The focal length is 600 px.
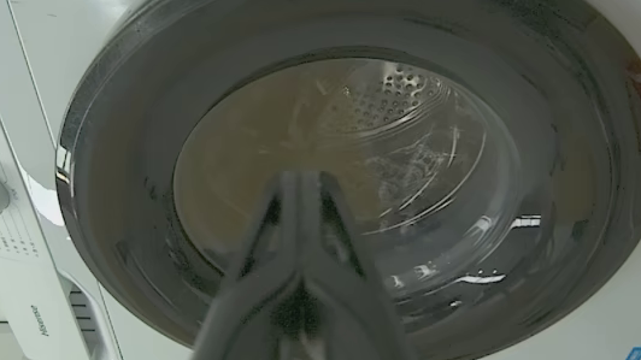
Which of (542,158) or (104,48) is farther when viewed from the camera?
(542,158)

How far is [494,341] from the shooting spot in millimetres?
618

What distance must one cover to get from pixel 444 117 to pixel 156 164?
0.251m

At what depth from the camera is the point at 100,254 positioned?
20.44 inches

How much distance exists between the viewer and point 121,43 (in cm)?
37.7

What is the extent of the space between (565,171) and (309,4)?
256mm

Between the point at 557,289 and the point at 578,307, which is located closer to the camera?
the point at 557,289

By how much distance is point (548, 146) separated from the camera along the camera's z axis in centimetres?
47.3

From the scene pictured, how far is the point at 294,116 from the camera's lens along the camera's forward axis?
0.530 m

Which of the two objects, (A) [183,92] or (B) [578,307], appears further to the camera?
(B) [578,307]

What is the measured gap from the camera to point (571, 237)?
1.748 ft

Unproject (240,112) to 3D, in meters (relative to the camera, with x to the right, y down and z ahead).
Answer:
(-0.069, -0.058, 0.503)

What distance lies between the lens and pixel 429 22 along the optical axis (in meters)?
0.387

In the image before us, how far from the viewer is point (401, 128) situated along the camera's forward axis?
54.4 cm

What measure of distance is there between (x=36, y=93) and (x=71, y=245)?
0.568ft

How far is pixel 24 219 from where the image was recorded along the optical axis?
1.793ft

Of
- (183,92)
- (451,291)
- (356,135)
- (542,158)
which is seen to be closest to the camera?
(183,92)

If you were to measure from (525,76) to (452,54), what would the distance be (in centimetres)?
5.6

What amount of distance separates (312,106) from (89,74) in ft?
0.652

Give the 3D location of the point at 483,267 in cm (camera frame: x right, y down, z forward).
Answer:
(15.8, 8.5, 59.1)

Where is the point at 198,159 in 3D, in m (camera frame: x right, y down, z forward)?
(-0.107, -0.018, 0.512)

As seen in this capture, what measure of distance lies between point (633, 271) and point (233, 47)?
0.458 m

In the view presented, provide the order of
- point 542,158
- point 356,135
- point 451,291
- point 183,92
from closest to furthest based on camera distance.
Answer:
point 183,92, point 542,158, point 356,135, point 451,291
